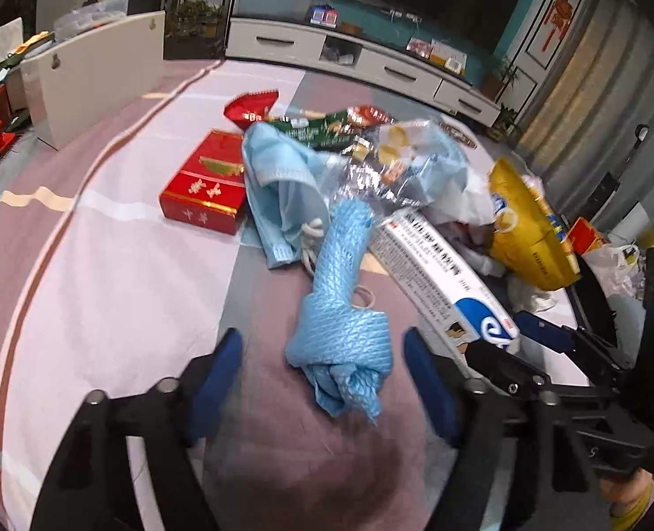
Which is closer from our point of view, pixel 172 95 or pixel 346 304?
pixel 346 304

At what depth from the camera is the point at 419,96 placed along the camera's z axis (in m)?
1.567

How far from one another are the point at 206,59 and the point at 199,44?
113 millimetres

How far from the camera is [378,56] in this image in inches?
52.61

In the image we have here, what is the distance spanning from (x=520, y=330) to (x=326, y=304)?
16.9 centimetres

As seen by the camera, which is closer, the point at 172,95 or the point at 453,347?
the point at 453,347

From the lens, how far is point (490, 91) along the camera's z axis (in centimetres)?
159.7

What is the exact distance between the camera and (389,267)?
191mm

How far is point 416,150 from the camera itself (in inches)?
7.71

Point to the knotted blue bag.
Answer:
[346,323]

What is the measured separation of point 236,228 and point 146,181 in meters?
0.096

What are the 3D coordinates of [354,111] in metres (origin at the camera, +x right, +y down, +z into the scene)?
(0.028, -0.149, 0.234)

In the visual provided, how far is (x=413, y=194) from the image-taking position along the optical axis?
0.193m

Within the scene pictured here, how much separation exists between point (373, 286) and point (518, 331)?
122 millimetres

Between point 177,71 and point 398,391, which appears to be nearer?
point 398,391

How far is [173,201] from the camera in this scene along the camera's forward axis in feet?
0.490

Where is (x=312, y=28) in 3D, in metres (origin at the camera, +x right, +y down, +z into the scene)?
(-0.076, -1.409, 1.164)

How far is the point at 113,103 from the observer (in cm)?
20.6
